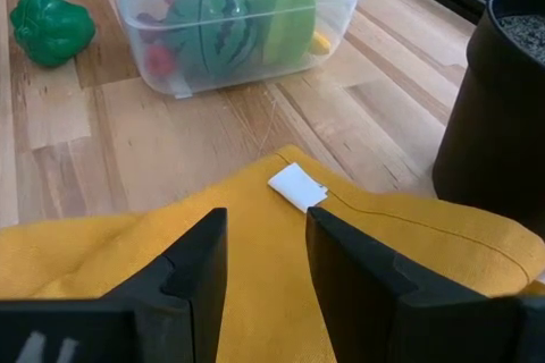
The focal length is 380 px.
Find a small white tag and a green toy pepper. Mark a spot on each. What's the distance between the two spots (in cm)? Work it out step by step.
Small white tag: pixel (303, 192), depth ≈ 18.7 cm
Green toy pepper: pixel (53, 24), depth ≈ 24.7 cm
Difference in the image plane ≈ 18.8 cm
Depth difference = 24.7 − 18.7 = 6.0 cm
Straight-line distance = √(difference in the image plane² + depth difference²) = √(18.8² + 6.0²) = 19.7 cm
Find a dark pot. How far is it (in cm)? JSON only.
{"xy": [513, 166], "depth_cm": 15.5}
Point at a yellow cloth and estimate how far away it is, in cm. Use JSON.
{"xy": [66, 259], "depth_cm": 15.9}
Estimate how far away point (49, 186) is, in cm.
20.0
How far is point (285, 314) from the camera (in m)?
0.156
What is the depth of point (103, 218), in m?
0.173
